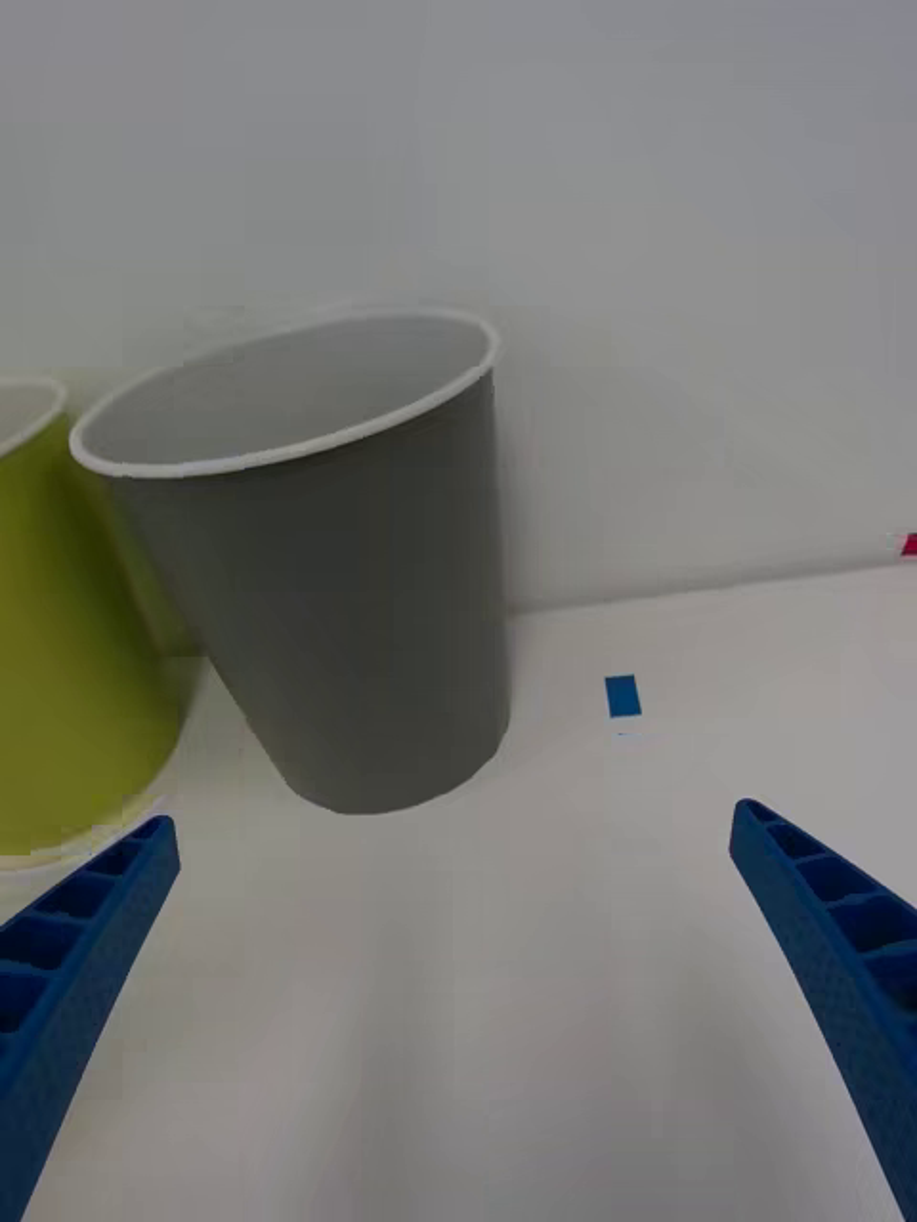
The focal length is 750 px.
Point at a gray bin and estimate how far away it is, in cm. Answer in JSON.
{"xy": [339, 531], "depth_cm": 30.8}
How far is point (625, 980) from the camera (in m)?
0.327
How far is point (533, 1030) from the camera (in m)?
0.316
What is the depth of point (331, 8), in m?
0.351
